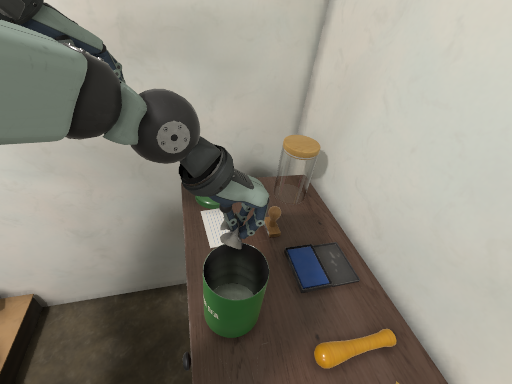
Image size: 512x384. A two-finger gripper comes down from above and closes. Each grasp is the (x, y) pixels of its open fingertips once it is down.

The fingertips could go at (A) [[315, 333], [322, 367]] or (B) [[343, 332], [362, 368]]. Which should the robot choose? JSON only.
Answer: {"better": "B", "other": "off_balance"}

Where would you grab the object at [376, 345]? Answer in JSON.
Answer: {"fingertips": [[347, 336], [360, 364]]}

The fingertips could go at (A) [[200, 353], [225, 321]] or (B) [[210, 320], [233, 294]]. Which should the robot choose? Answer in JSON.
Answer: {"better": "B", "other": "misses"}

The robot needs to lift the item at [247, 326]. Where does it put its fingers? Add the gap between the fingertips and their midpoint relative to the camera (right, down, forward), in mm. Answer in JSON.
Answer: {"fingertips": [[201, 315], [225, 291]], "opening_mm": 51, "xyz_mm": [-65, 170, 383]}

